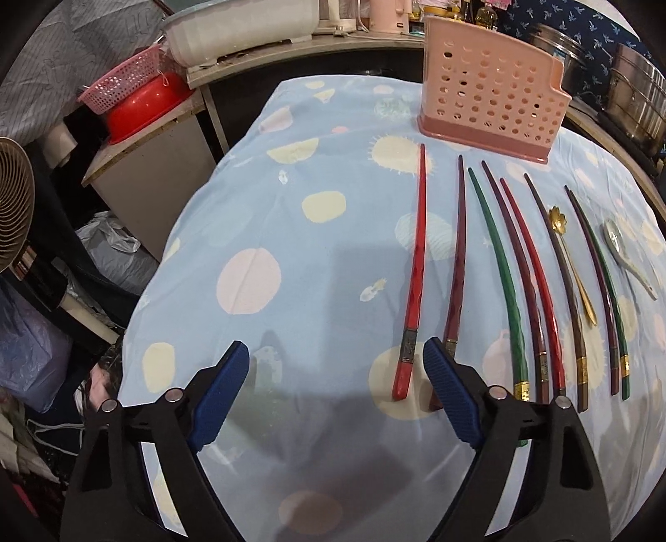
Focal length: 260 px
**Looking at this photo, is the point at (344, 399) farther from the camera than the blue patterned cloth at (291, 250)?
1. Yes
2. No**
2

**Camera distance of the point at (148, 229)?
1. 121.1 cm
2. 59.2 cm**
2

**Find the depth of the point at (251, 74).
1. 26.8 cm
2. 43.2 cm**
2

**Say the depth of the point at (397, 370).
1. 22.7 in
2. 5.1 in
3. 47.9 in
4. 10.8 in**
2

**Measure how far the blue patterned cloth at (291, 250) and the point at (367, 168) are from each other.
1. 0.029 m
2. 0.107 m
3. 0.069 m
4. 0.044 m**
2

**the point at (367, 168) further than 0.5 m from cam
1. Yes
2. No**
2

